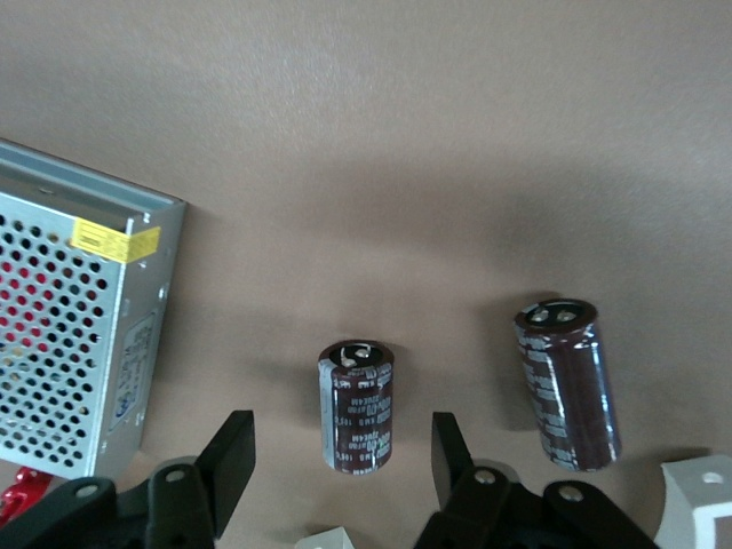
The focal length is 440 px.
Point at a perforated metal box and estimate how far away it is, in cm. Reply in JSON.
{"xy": [72, 344], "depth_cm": 16.1}
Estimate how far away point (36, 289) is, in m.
0.15
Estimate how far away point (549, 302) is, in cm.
17.6
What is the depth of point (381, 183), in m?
0.17
